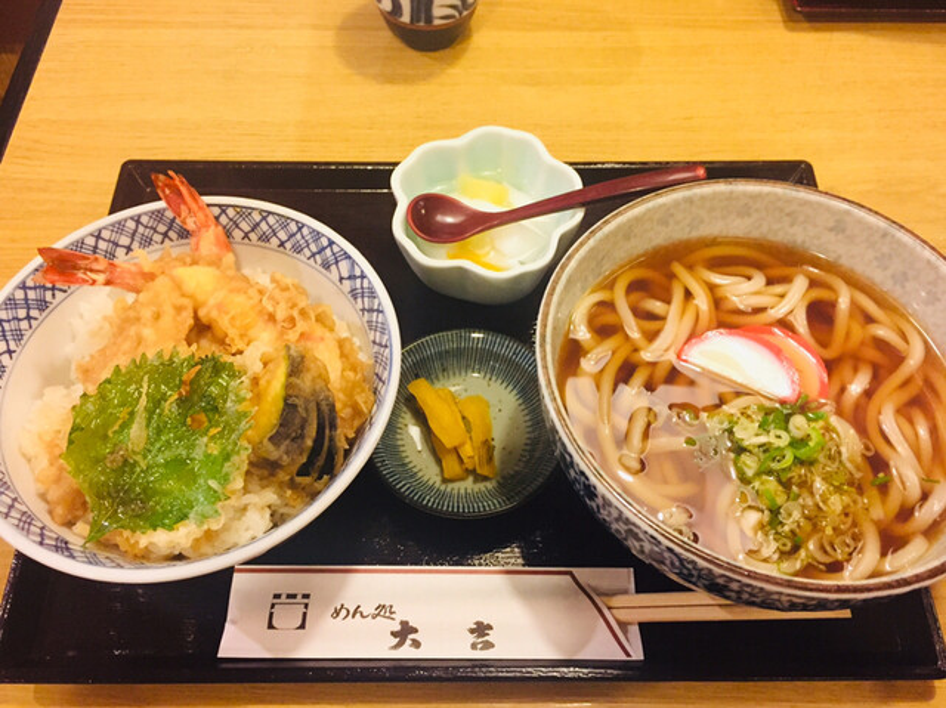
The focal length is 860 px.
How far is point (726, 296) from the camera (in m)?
0.329
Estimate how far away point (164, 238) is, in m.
0.354
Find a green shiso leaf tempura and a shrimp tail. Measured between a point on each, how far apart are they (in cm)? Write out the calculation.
Green shiso leaf tempura: at (158, 442), depth ≈ 28.5 cm
Shrimp tail: at (89, 271), depth ≈ 32.7 cm
Difference across the image ≈ 7.3 cm
Depth difference = 32.7 − 28.5 = 4.2 cm
Distance = √(difference across the image² + depth difference²) = √(7.3² + 4.2²) = 8.4 cm
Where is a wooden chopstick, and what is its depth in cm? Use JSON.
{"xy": [698, 609], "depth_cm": 28.3}
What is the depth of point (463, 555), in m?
0.316
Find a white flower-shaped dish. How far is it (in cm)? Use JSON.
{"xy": [495, 166], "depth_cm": 41.2}
